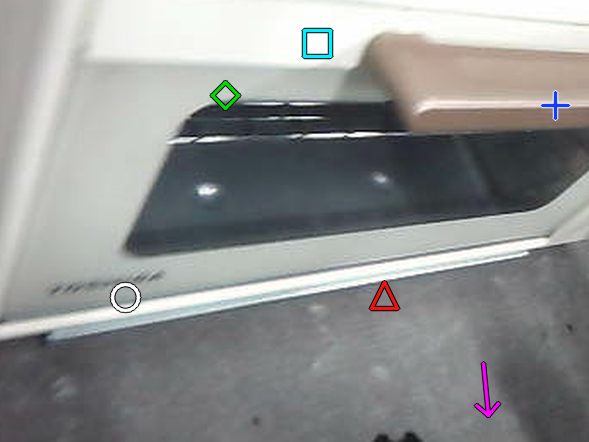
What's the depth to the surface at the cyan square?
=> 0.207 m
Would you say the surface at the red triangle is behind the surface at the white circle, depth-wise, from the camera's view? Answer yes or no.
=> yes
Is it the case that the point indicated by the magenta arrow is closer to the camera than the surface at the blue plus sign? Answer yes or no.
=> no
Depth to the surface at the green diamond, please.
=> 0.218 m
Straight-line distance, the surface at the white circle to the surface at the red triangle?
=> 0.153 m
